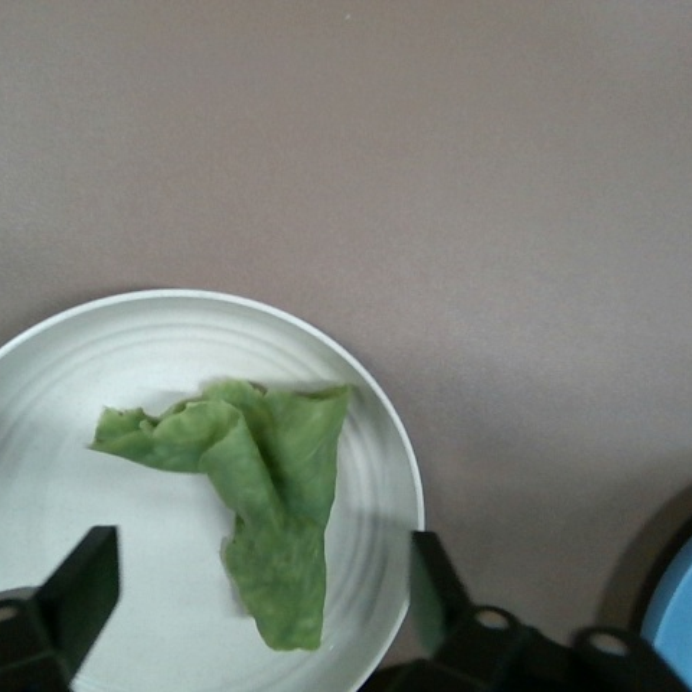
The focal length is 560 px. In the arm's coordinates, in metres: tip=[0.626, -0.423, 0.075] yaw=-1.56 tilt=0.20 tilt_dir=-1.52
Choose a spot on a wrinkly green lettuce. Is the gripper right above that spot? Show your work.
Wrinkly green lettuce: pixel (264, 443)
Spot straight below the gripper: (247, 504)
Error right in the image ≈ 0.007 m
Error up in the image ≈ 0.023 m
Image right, in the arm's axes = (cos(yaw), sin(yaw)) = (cos(-1.56), sin(-1.56)) = (0.011, -1.000)
Image up, in the arm's axes = (-sin(yaw), cos(yaw)) = (1.000, 0.011)
Move = error right · image right + error up · image up = 0.007 · (0.011, -1.000) + 0.023 · (1.000, 0.011) = (0.023, -0.007) m
New position = tip + move = (0.626, -0.423) + (0.023, -0.007) = (0.649, -0.430) m
Length of the move = √(0.023² + (-0.007)²) = 0.024 m
Lined up (within 0.02 m)? 0.024 ≥ 0.02, so no
